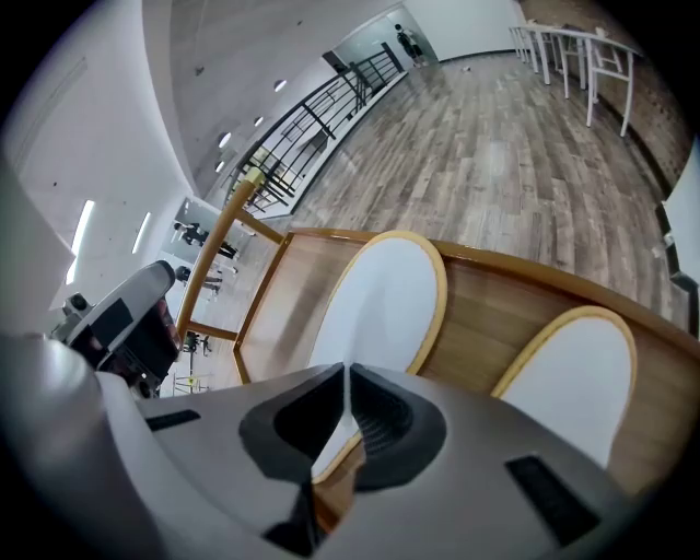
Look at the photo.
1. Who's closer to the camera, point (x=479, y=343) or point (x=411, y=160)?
point (x=479, y=343)
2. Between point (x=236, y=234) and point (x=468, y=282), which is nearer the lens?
point (x=468, y=282)
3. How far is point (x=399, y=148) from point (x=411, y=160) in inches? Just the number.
13.4
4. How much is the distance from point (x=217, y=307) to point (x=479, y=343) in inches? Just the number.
198.3
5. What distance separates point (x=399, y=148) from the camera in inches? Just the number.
52.8
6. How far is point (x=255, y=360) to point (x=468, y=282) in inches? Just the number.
12.5
